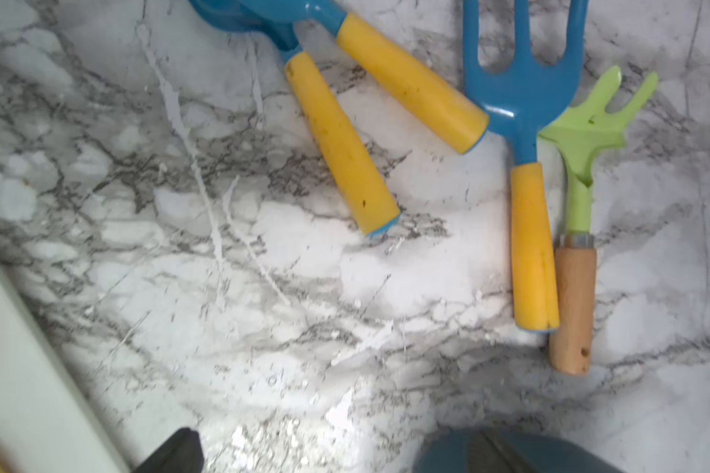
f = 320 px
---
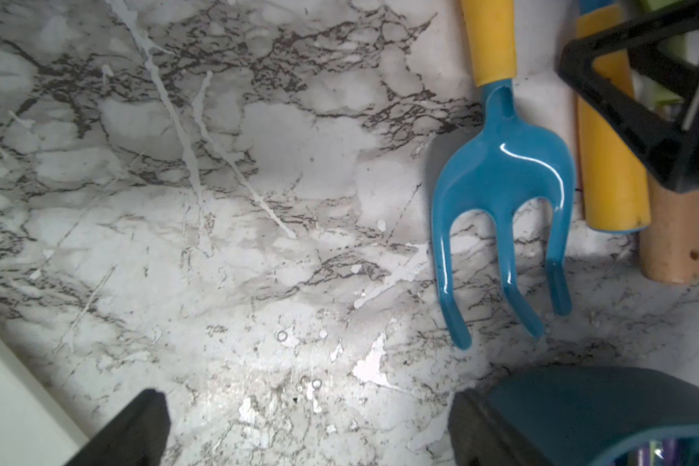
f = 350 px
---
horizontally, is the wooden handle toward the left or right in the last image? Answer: right
